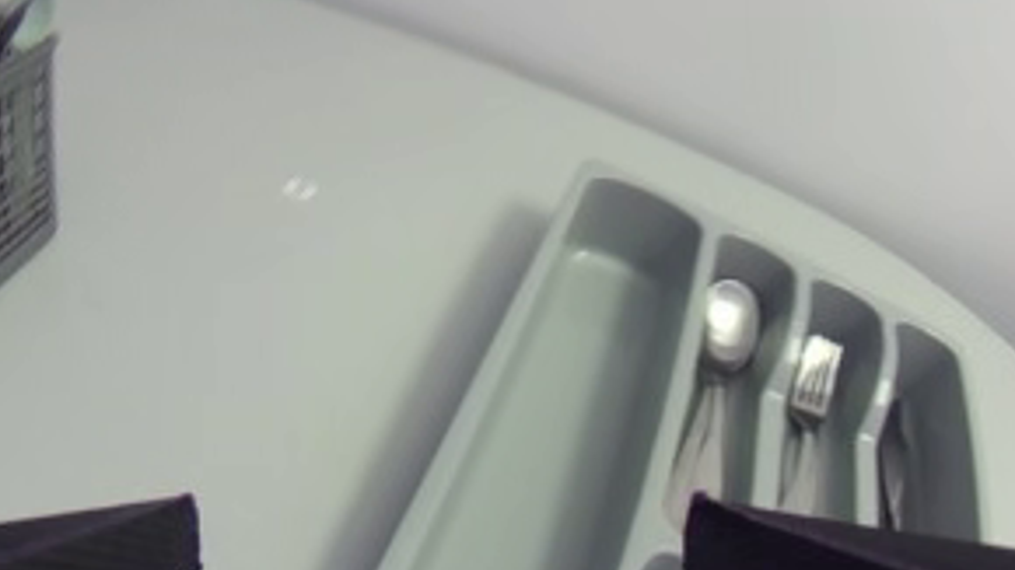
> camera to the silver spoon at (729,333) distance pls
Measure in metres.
0.444
